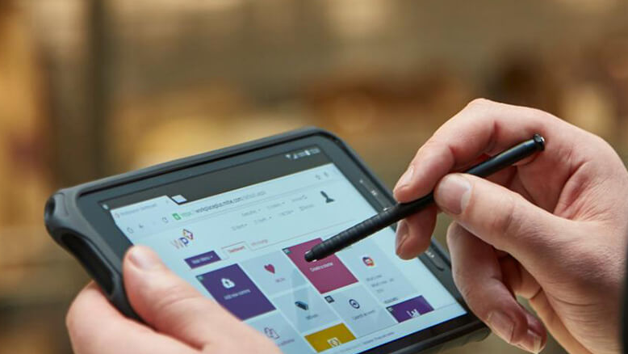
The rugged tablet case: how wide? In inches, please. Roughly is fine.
Approximately 4 inches

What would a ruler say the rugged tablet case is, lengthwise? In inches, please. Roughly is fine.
Approximately 8 inches

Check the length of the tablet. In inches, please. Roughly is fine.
Approximately 9 inches

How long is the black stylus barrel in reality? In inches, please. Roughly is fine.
Approximately 5 inches

